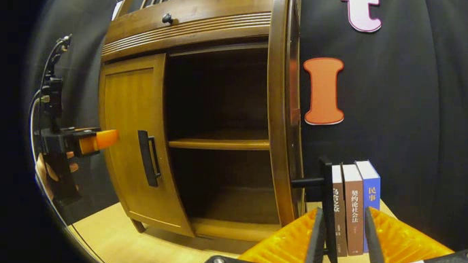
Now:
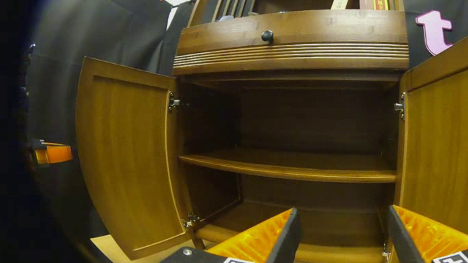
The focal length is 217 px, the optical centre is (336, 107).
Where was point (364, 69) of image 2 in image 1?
[243, 38]
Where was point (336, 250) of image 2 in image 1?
[251, 225]
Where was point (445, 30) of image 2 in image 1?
[372, 6]
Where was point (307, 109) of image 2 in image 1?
[224, 87]
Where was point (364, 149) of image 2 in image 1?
hidden
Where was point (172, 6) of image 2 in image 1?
[118, 0]
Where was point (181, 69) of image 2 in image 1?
[107, 56]
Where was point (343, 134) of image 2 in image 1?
[257, 110]
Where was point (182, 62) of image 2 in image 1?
[107, 49]
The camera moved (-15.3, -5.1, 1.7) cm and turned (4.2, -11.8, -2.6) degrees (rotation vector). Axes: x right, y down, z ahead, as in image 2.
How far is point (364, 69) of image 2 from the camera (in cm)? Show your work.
In image 1: (243, 38)
Lens distortion: too large to triangulate
Estimated depth ≈ 42.0 cm
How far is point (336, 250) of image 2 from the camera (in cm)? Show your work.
In image 1: (251, 225)
Lens distortion: too large to triangulate
Estimated depth ≈ 49.0 cm
